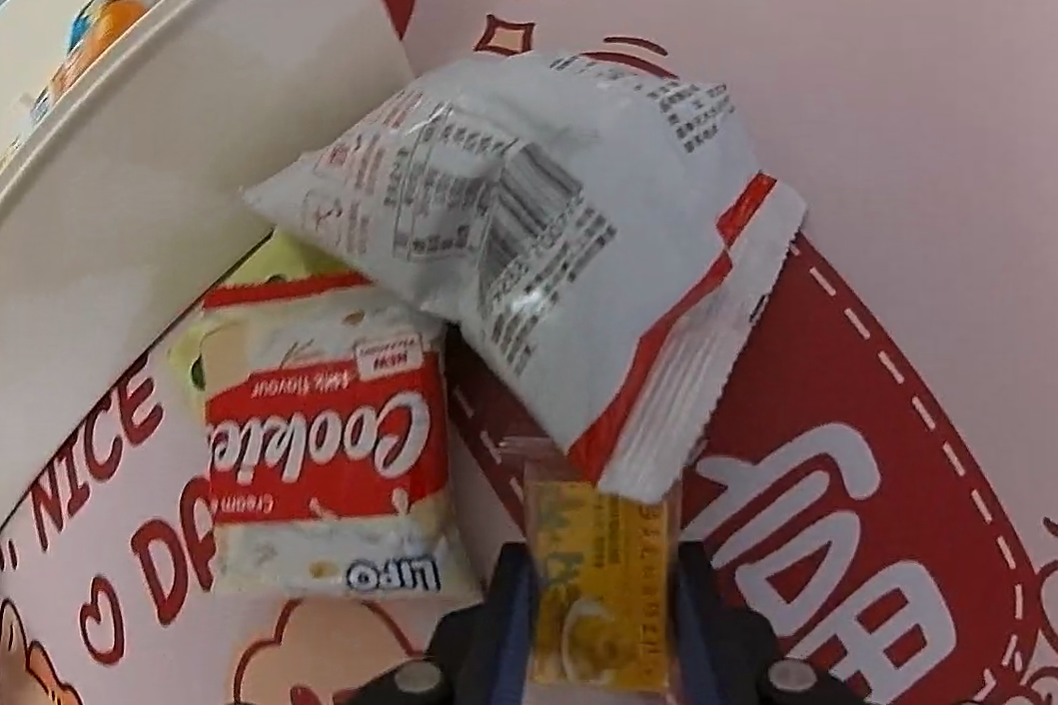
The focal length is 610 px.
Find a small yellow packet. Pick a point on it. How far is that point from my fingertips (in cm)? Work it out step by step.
Where the fingertips would meet: at (605, 570), depth ~ 12.9 cm
Small yellow packet: at (594, 594), depth ~ 11.2 cm
Forward = object depth - fingertip depth = 11.2 - 12.9 = -1.7 cm
Right of the fingertips ~ -0.2 cm
Down from the fingertips ~ 0.0 cm
Total distance = sqrt(forward**2 + right**2 + down**2) = sqrt((-1.7)**2 + (-0.2)**2 + 0.0**2) = 1.7 cm
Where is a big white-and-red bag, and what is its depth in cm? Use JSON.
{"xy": [559, 255], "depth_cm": 9.9}
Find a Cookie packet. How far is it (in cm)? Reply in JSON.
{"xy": [330, 454], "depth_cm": 12.2}
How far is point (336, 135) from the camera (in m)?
0.146
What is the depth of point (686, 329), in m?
0.106
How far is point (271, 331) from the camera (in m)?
0.125
